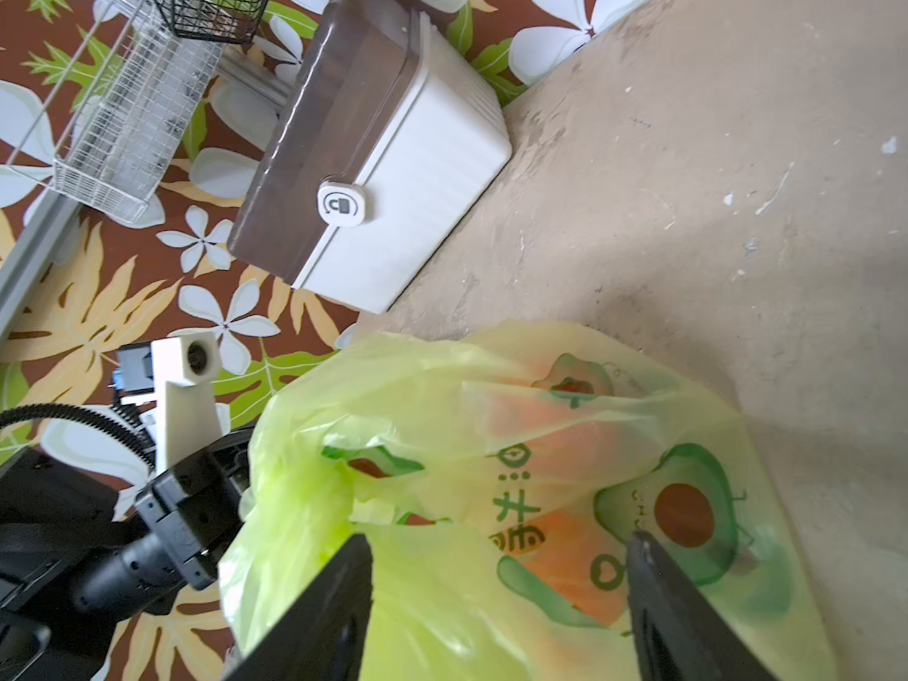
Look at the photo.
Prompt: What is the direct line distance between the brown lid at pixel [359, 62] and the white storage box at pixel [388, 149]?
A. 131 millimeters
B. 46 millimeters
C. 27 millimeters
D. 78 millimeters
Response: D

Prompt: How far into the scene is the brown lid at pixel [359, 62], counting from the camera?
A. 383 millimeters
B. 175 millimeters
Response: A

